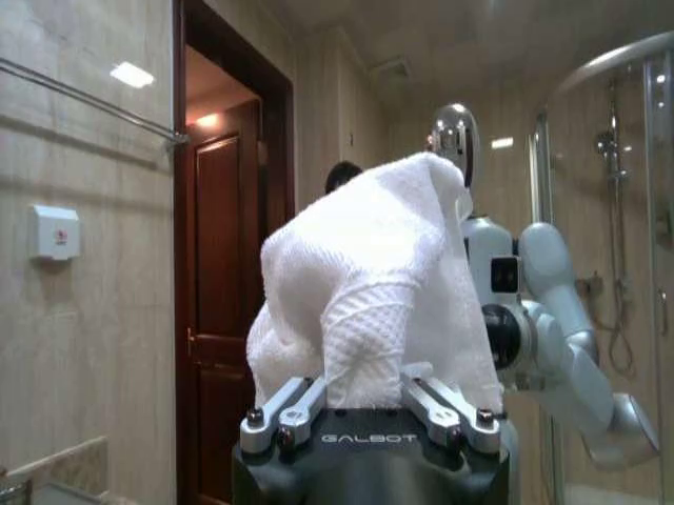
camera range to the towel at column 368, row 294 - 15.6 centimeters
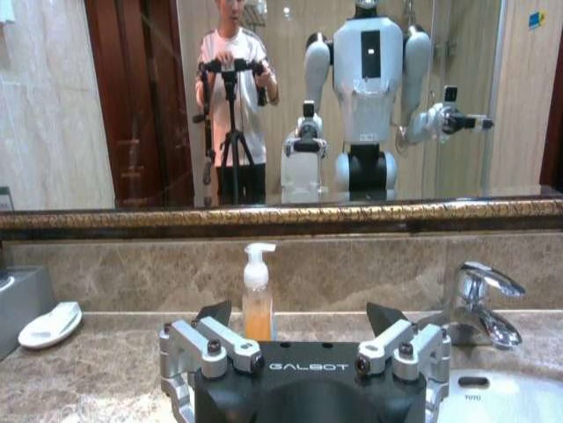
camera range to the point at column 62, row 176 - 97.7 centimeters
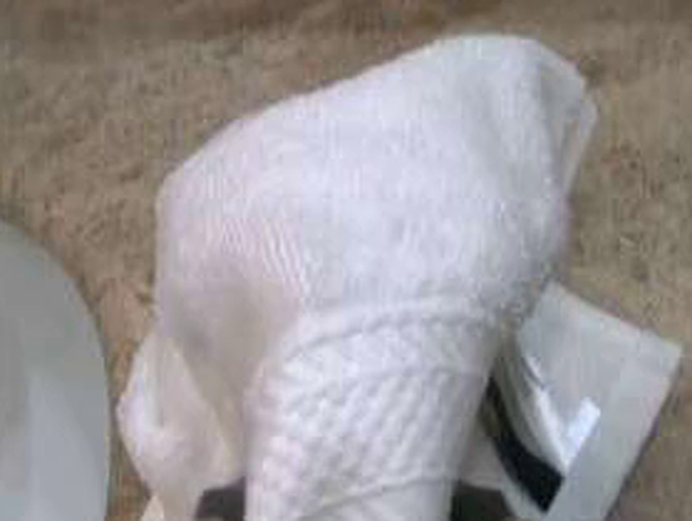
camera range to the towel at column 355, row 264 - 17.9 centimeters
